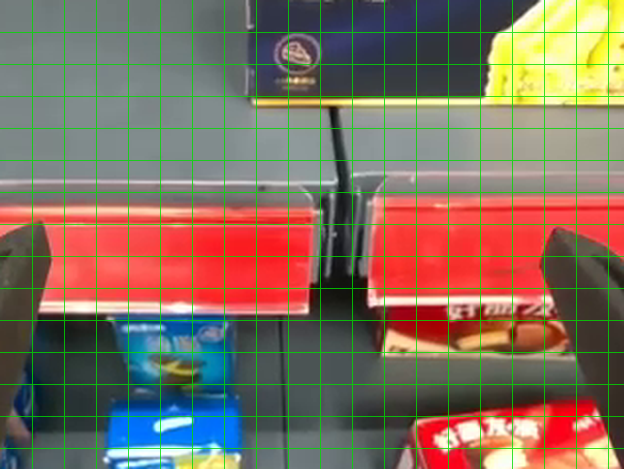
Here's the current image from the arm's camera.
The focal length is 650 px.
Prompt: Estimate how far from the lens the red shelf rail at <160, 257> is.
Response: 9.1 in.

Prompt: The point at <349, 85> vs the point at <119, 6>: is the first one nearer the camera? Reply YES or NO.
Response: YES.

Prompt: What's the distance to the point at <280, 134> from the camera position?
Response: 9.8 in.

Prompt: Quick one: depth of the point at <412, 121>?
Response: 10.1 in.

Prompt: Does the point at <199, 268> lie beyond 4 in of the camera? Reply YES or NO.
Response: YES.

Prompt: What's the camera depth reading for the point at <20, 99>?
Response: 10.0 in.

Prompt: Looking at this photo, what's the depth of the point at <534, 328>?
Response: 24.5 in.

